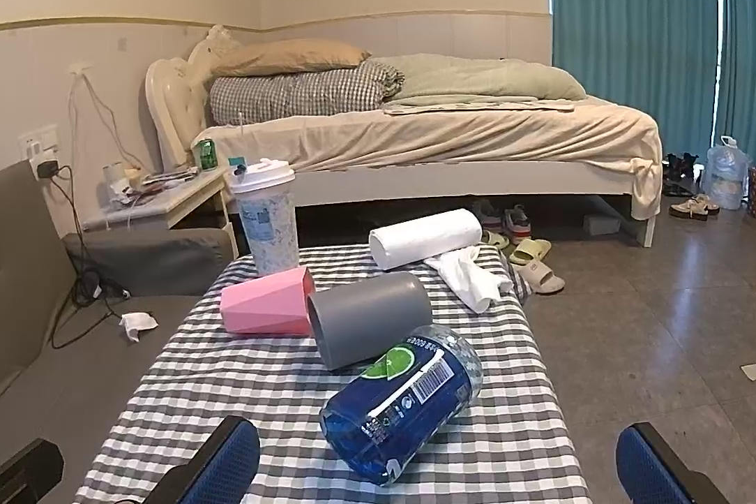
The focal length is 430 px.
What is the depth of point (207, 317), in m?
0.457
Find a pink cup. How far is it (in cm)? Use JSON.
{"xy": [271, 305], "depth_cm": 40.3}
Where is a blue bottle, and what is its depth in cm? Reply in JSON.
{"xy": [391, 409], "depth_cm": 25.6}
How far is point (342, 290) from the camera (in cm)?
36.6
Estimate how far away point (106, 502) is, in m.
0.226
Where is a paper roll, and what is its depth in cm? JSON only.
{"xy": [406, 242], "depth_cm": 53.8}
